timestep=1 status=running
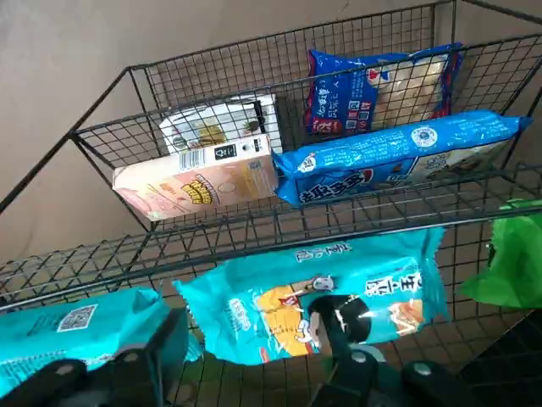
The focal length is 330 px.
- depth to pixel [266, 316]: 14.6 centimeters.
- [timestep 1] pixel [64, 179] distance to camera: 52.8 centimeters.
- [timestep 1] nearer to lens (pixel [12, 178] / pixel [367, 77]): Pixel [367, 77].
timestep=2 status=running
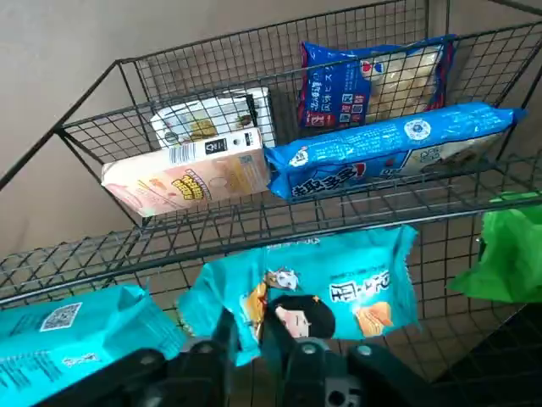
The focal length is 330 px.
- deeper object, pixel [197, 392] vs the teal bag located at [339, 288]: The teal bag located at [339, 288].
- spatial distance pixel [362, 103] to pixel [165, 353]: 36.5 centimeters.
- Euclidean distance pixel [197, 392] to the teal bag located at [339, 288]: 7.4 centimeters.
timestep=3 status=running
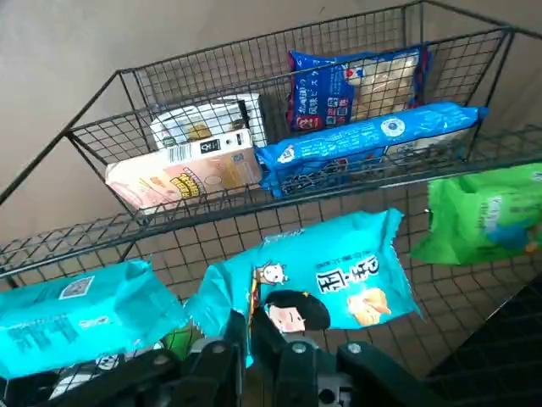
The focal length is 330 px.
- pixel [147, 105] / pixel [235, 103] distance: 14.4 centimeters.
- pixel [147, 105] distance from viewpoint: 48.9 centimeters.
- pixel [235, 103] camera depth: 44.5 centimeters.
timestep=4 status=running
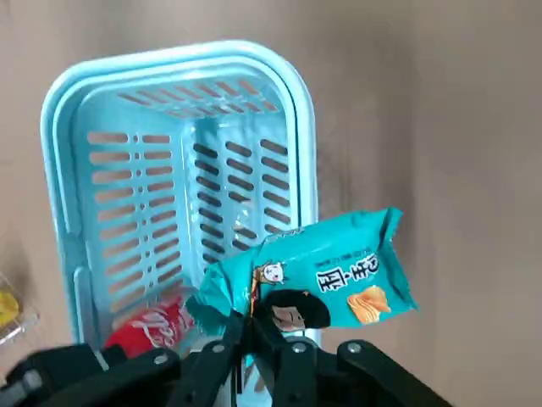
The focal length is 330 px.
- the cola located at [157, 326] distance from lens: 35.6 centimeters.
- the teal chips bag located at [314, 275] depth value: 13.6 centimeters.
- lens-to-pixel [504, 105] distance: 34.6 centimeters.
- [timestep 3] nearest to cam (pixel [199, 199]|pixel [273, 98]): Pixel [199, 199].
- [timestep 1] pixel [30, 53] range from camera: 45.1 centimeters.
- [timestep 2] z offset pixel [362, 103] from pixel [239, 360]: 27.7 centimeters.
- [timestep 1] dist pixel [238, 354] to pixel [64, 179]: 50.5 centimeters.
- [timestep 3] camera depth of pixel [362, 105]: 45.1 centimeters.
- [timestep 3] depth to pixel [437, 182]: 15.7 centimeters.
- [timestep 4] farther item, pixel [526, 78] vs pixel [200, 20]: Pixel [200, 20].
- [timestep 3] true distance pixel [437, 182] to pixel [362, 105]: 32.4 centimeters.
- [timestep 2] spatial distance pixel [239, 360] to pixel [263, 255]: 4.7 centimeters.
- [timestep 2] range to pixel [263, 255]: 14.2 centimeters.
